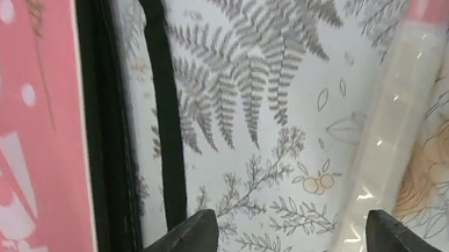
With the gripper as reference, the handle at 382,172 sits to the right.
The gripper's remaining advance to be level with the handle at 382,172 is 2.3 in.
